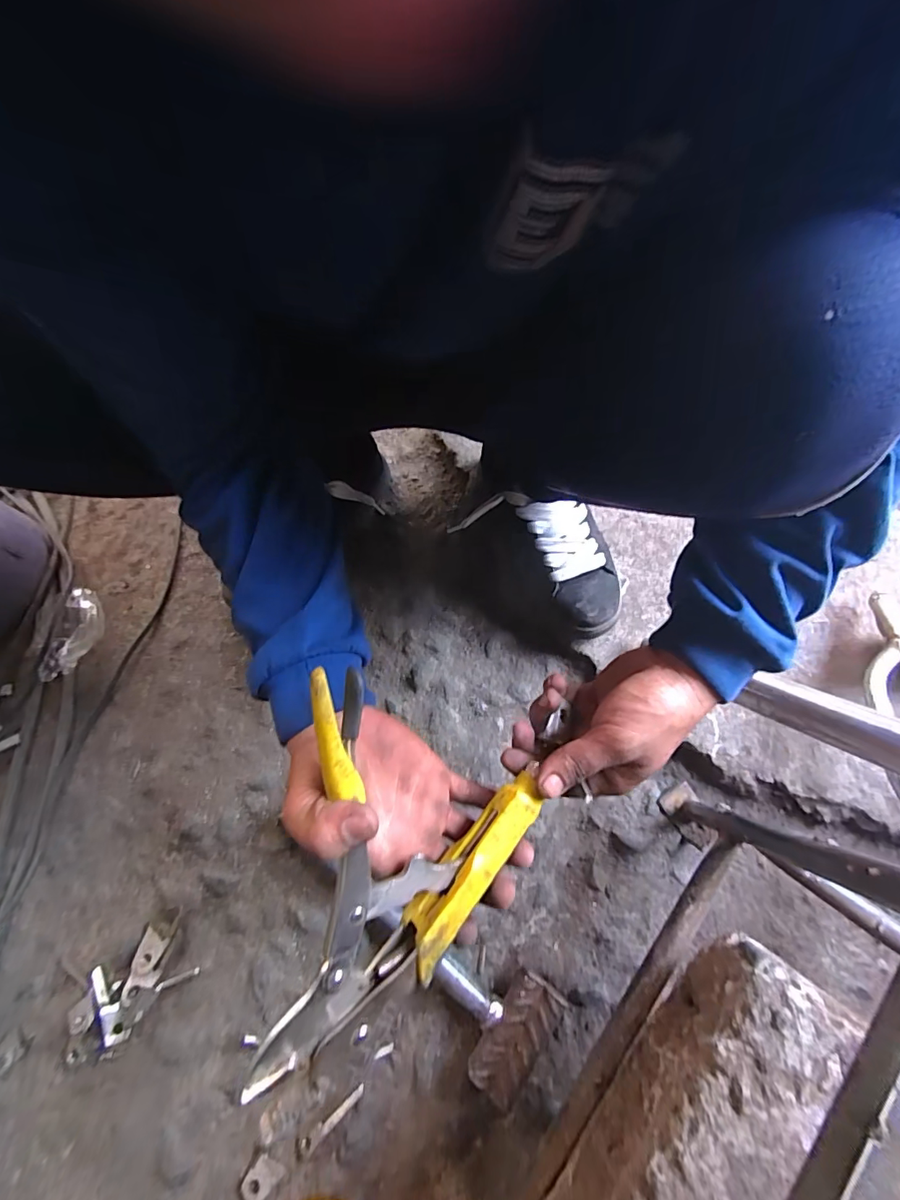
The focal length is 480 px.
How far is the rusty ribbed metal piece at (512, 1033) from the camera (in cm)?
43.4
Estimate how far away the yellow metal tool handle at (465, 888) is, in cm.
27.9
